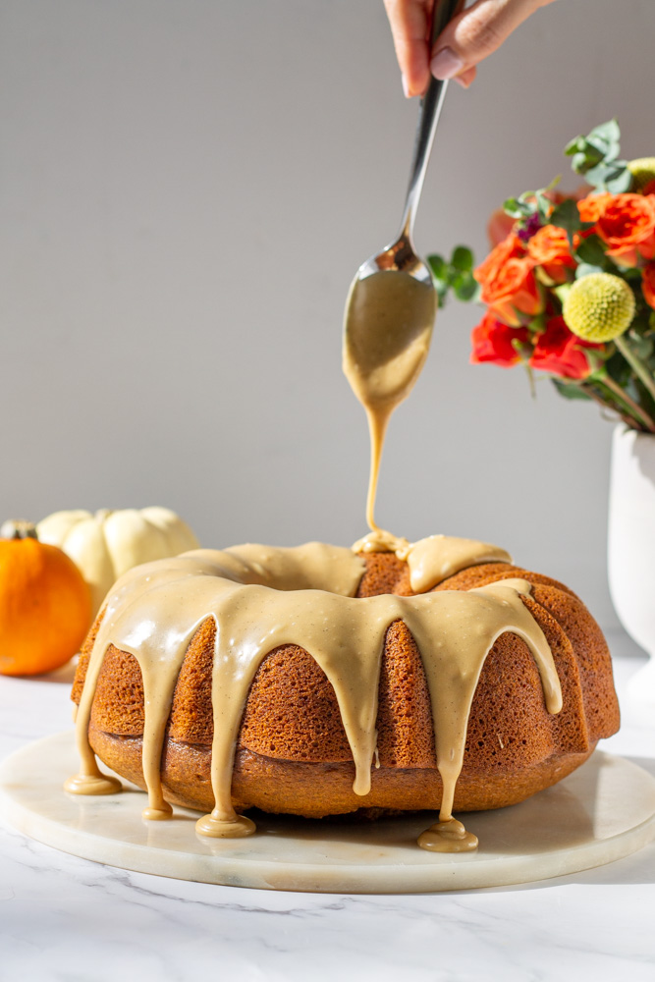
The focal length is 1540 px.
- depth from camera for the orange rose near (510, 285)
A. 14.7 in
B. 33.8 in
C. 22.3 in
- B
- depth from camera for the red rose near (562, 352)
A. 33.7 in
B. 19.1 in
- A
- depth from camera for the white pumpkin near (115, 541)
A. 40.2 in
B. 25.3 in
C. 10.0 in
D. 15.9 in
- A
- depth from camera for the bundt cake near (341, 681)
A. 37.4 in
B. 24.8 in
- B
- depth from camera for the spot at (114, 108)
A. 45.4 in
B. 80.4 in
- A
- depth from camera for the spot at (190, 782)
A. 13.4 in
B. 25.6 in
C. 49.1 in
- B
